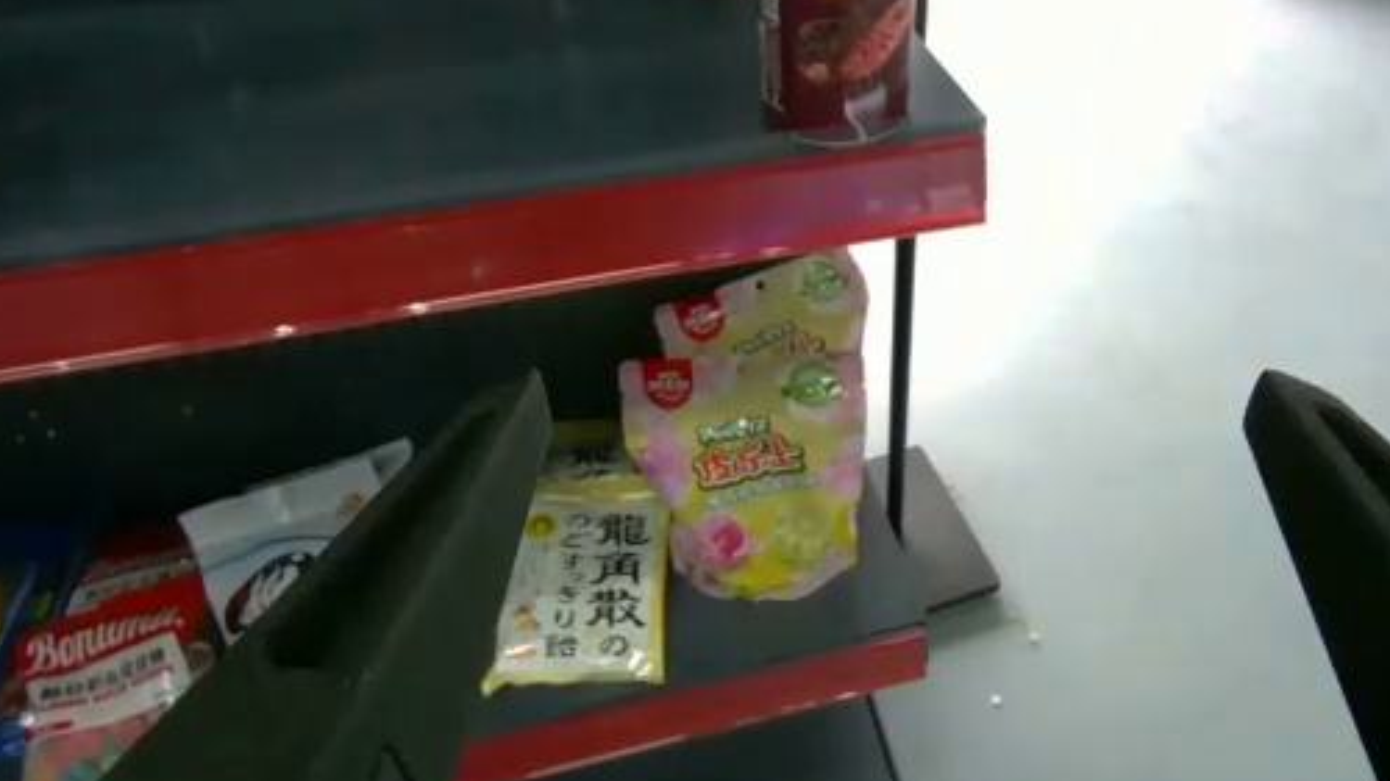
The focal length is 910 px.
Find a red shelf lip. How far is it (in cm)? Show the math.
Pixel: (68, 318)
Edges: (452, 209), (466, 305)
Size in pixels = sqrt((466 - 452)^2 + (305 - 209)^2) = 97 px
Real size: about 3.9 cm
Depth = focal length * real size / size in pixels = 910 * 3.9 / 97 = 36.6 cm
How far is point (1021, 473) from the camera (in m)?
1.578
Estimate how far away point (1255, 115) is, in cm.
235.1
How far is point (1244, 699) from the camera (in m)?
1.321
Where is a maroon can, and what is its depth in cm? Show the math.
Pixel: (815, 104)
Edges: (763, 38), (910, 38)
Size in pixels = 910 - 763 = 147 px
Real size: about 6.0 cm
Depth = focal length * real size / size in pixels = 910 * 6.0 / 147 = 37.1 cm
